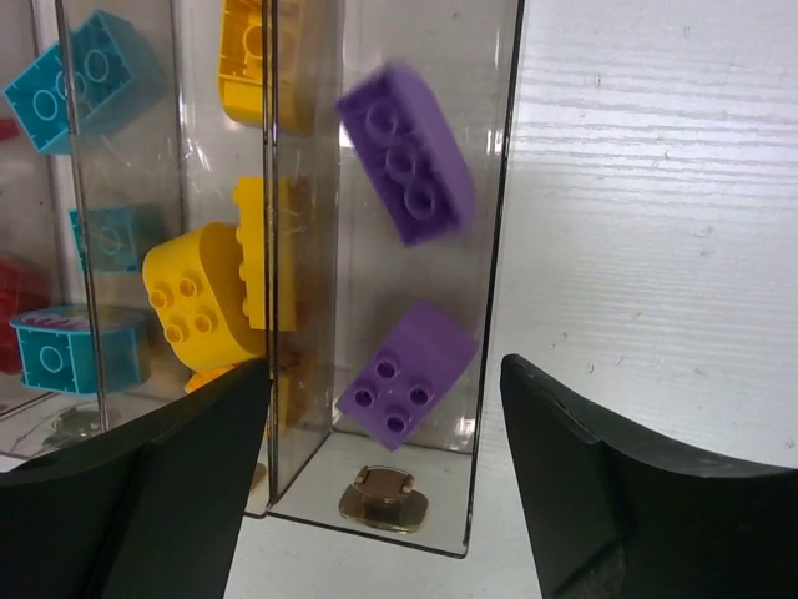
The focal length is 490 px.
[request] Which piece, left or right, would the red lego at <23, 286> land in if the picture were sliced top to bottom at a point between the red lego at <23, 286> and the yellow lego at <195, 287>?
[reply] Left
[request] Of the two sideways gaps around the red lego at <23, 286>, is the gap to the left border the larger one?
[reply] No
